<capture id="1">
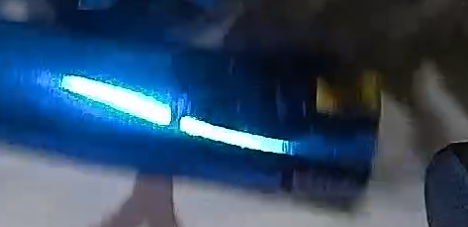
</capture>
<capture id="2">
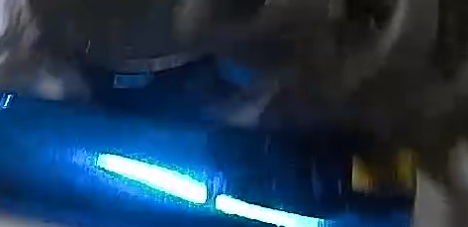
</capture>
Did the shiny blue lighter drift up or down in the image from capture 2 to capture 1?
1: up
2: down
1
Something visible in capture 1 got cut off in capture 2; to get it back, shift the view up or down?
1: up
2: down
2
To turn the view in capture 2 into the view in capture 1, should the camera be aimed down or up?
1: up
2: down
2
